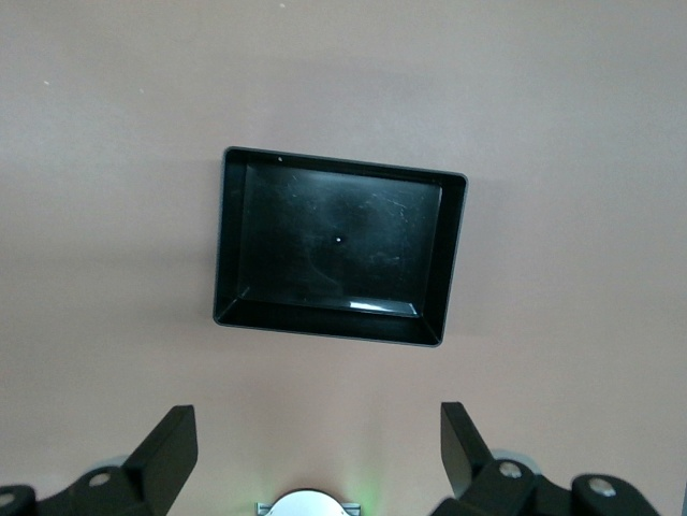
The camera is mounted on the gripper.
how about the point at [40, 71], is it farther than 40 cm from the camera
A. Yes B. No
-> A.
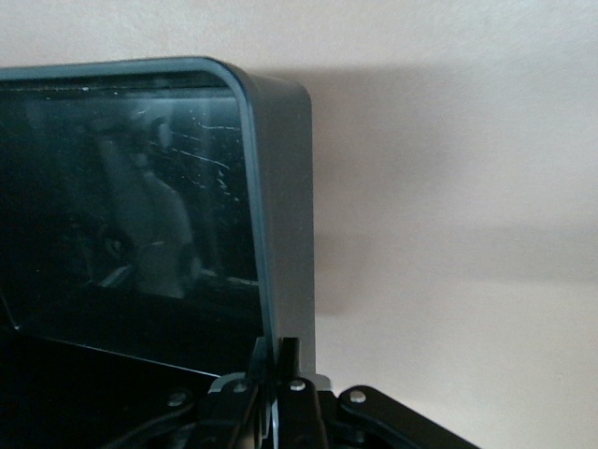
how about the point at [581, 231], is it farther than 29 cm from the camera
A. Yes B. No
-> B.
